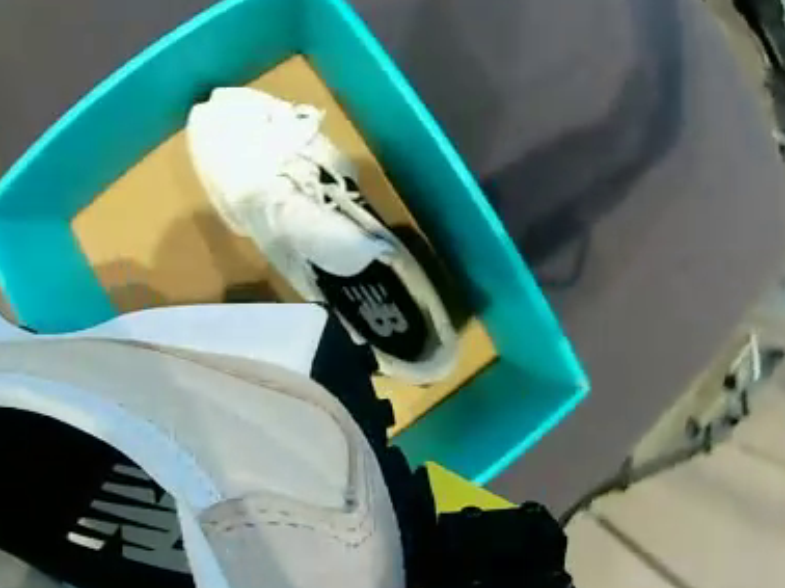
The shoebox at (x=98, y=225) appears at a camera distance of 343 millimetres.
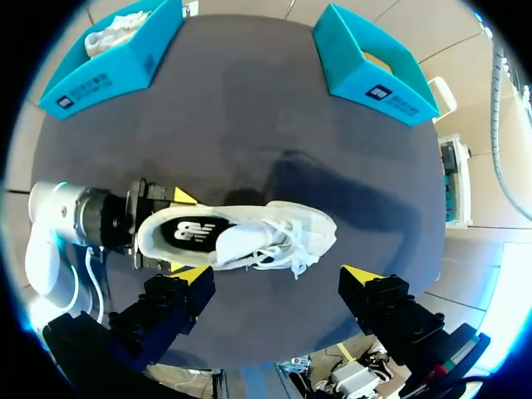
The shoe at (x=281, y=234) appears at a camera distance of 211 millimetres.
